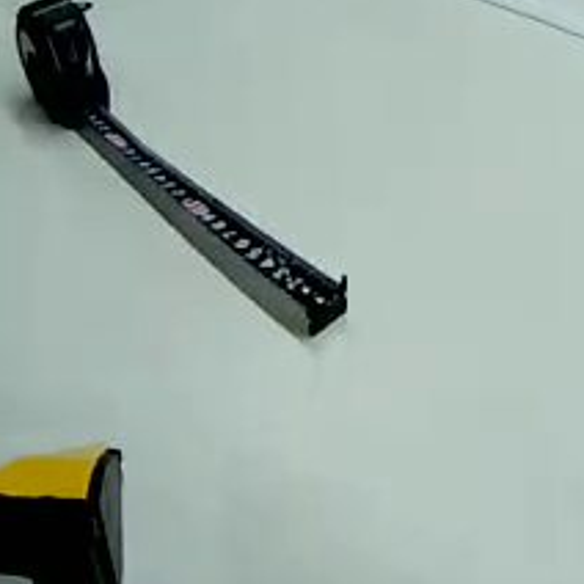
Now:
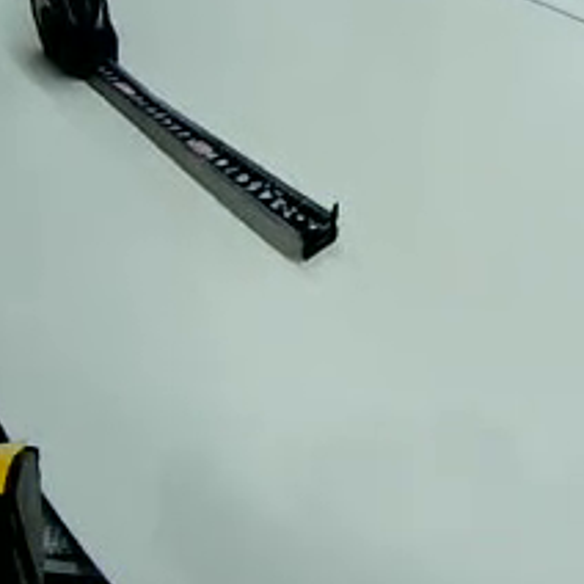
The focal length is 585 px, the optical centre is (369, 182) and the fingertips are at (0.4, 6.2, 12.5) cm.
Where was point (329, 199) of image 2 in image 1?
[336, 270]
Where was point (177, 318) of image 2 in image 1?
[173, 405]
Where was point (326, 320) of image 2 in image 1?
[336, 400]
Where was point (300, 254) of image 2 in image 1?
[306, 331]
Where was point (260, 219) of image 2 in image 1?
[262, 290]
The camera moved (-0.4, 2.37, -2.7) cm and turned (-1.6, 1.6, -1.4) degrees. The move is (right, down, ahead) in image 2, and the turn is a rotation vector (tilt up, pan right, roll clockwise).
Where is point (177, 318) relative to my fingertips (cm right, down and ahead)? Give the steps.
Same point in image 1: (173, 405)
Lens distortion: too large to triangulate
Estimated depth ~ 26.0 cm
Right of the camera ~ -9.0 cm
Down from the camera ~ 6.4 cm
From the fingertips = (right, down, depth) - fingertips = (-9.0, 6.4, 26.0) - (0.4, 6.2, 12.5) = (-9.4, 0.2, 13.5) cm
Would the fingertips close on that exact spot? no
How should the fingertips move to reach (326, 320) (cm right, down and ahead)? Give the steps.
Same point in image 1: (336, 400)
Lens distortion: too large to triangulate
Estimated depth ~ 26.7 cm
Right of the camera = (x - centre x) * depth / focal length = (326 - 369) * 26.7 / 585 = -2.0 cm
Down from the camera = (y - centre y) * depth / focal length = (320 - 182) * 26.7 / 585 = 6.3 cm
From the fingertips = (right, down, depth) - fingertips = (-2.0, 6.3, 26.7) - (0.4, 6.2, 12.5) = (-2.4, 0.1, 14.2) cm
Would the fingertips close on that exact spot? no
